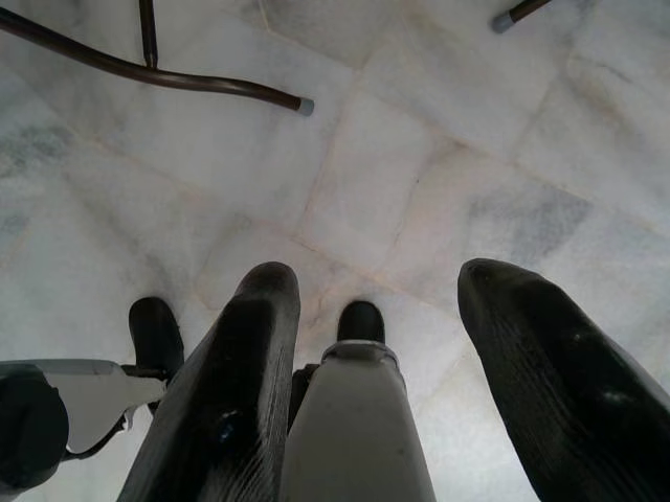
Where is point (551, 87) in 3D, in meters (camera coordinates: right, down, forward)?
(0.340, -0.253, 0.661)

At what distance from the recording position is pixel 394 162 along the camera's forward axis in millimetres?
664

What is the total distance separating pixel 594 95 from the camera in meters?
0.657

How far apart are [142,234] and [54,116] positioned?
10.20 inches

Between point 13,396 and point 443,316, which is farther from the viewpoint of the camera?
point 443,316

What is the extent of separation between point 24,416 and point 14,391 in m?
0.021

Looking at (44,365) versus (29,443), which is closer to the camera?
(29,443)

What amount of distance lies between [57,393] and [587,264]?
27.29 inches

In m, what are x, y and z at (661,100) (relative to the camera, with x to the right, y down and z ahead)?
(0.506, -0.229, 0.652)

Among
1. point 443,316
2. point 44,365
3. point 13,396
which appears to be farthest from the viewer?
point 443,316

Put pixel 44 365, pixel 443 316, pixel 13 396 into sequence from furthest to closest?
pixel 443 316 → pixel 44 365 → pixel 13 396

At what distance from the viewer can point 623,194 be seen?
0.647 m

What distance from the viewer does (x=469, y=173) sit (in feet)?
2.156

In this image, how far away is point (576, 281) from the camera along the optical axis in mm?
641

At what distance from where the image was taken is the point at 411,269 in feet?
2.140

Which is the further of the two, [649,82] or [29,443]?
[649,82]

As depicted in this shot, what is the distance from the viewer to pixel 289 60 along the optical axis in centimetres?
68.5

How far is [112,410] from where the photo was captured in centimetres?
44.3

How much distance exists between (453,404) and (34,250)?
28.25 inches

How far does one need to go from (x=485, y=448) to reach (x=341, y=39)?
2.219 ft

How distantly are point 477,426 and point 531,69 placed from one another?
0.560 m

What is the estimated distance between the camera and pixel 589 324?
0.071 metres

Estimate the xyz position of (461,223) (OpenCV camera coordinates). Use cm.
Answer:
(19.4, -3.8, 65.3)
